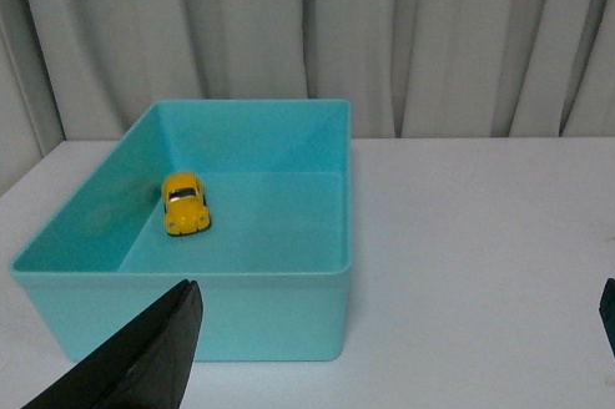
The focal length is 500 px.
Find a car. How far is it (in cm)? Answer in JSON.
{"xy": [185, 205], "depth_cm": 51.7}
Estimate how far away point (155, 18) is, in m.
0.61
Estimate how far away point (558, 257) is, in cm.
51.1
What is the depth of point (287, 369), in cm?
38.9
